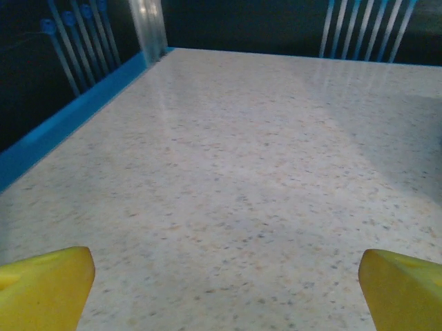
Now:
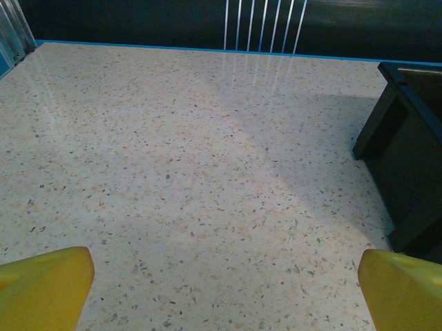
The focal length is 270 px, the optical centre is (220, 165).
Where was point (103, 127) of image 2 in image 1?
[217, 107]
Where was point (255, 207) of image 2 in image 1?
[339, 174]
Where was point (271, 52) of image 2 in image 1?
[367, 61]
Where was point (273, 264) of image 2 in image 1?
[351, 215]
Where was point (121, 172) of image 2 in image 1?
[230, 137]
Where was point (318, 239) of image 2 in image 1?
[396, 205]
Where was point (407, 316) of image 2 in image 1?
on the gripper
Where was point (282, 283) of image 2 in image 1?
[357, 229]
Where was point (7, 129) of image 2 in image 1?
[151, 103]
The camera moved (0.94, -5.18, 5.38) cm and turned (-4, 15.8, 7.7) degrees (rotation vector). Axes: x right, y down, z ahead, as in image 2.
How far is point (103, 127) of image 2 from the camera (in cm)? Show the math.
Same point in image 1: (217, 107)
Lens distortion: small
Corrected for the turn = (217, 107) rotated by (4, -15.8, -7.7) degrees = (130, 90)
Disparity in y = 90 - 127 = -37 px
Pixels from centre = 90 - 165 = -75 px
Depth = (focal length × move down - pixels from centre × move ahead) / disparity = (270 × (-5.18) - (-75) × 5.38) / (-37) = (-1398.6 - (-403.5)) / (-37) = -995.1 / (-37) = 26.9 cm
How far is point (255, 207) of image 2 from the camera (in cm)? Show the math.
Same point in image 1: (339, 174)
Lens distortion: small
Corrected for the turn = (339, 174) rotated by (4, -15.8, -7.7) degrees = (257, 145)
Disparity in y = 145 - 207 = -62 px
Pixels from centre = 145 - 165 = -20 px
Depth = (focal length × move down - pixels from centre × move ahead) / disparity = (270 × (-5.18) - (-20) × 5.38) / (-62) = (-1398.6 - (-107.6)) / (-62) = -1291 / (-62) = 20.8 cm
